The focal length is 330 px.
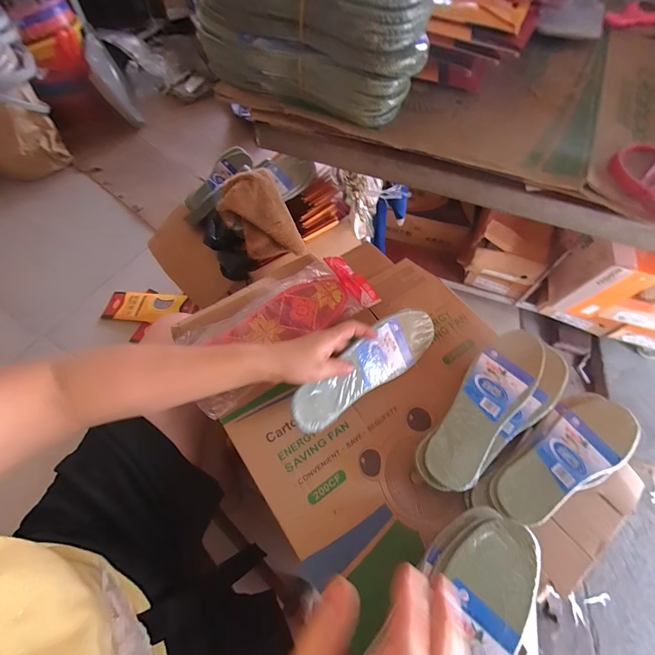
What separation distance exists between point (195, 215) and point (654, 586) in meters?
1.468

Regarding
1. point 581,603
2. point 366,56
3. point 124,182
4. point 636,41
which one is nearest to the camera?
point 366,56

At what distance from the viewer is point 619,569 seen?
0.839 metres

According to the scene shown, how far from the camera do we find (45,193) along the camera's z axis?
121.4cm

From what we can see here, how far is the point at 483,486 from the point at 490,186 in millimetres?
331

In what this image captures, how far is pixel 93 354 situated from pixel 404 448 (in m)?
0.374

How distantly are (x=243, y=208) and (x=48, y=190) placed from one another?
1027 millimetres

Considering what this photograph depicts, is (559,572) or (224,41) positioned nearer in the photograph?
(224,41)

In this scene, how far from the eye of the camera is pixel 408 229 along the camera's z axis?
3.348ft

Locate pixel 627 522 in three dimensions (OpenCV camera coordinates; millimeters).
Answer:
(808, 526, 882)

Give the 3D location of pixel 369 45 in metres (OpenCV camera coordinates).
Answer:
(0.032, -0.215, 0.249)

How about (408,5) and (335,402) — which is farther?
(335,402)

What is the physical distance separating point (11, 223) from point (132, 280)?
485mm

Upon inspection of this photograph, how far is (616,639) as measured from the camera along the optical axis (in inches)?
29.90

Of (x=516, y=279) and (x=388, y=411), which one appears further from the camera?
(x=516, y=279)

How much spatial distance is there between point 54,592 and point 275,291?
376 mm

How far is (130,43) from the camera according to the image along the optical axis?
1.445 meters

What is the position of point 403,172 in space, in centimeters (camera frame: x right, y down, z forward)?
(7.5, -15.3, 32.4)

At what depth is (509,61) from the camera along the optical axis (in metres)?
0.350

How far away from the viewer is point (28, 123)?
1.081m

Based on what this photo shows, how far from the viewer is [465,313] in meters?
0.538

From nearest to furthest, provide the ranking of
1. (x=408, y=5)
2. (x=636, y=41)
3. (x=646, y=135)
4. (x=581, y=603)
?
(x=408, y=5)
(x=646, y=135)
(x=636, y=41)
(x=581, y=603)

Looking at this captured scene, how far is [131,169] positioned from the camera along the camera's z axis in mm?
1377
